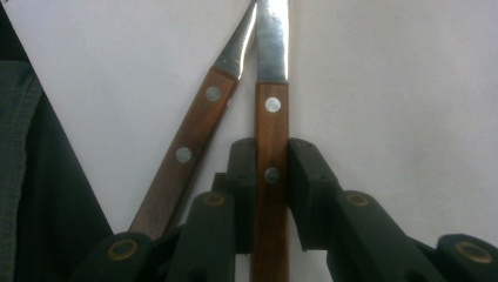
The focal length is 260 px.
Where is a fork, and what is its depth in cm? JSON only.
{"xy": [194, 141], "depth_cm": 10.4}
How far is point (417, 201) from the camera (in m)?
0.11
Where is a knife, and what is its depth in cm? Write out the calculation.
Pixel: (270, 134)
Edges: (256, 141), (287, 141)
Apparent span = 287 - 256 = 31 px
Actual span: about 1.0 cm
Depth = focal length * actual span / apparent span = 260 * 1.0 / 31 = 8.4 cm
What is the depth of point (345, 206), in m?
0.06
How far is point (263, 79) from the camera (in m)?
0.10
